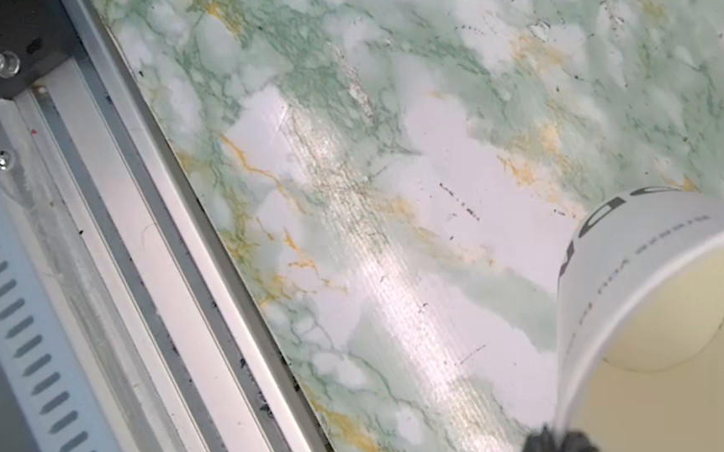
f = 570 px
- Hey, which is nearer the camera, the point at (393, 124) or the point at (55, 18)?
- the point at (393, 124)
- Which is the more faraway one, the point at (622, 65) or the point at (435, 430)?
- the point at (435, 430)
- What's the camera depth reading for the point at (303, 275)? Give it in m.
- around 0.330 metres
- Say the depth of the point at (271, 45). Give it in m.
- around 0.334 metres
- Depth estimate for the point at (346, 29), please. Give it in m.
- around 0.317 metres
